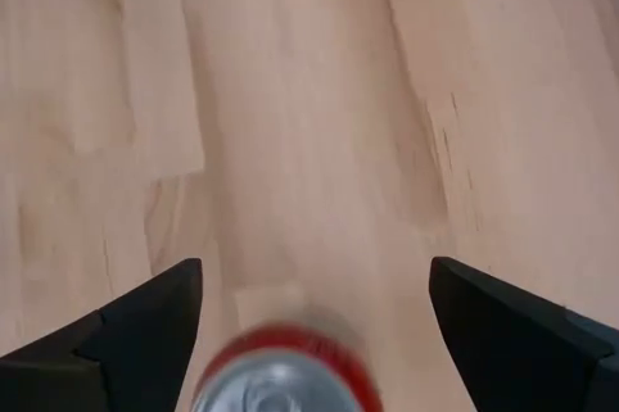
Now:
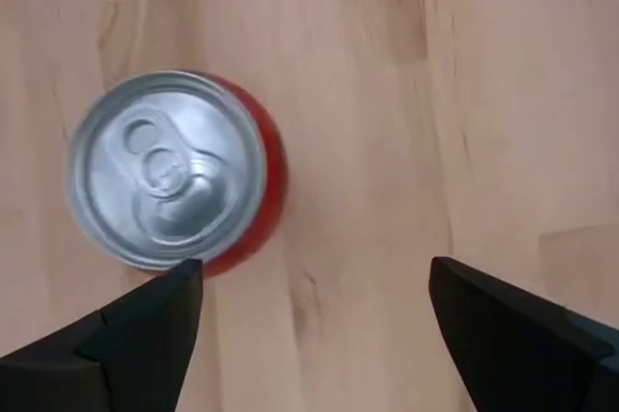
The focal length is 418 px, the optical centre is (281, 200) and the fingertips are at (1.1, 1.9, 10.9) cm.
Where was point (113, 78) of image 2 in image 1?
[156, 260]
